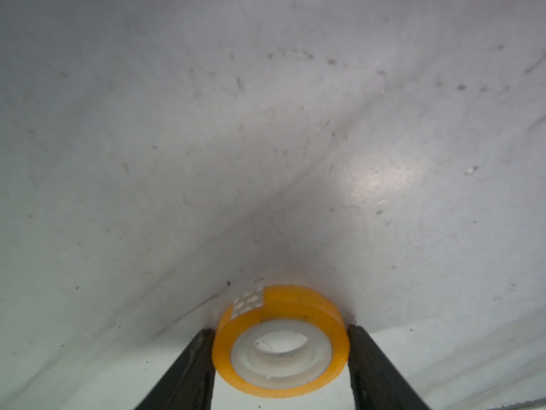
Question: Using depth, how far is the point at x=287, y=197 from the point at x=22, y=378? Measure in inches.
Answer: 5.4in

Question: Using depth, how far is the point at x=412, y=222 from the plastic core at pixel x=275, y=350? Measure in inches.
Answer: 2.7in

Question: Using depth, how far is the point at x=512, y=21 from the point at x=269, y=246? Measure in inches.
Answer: 3.1in

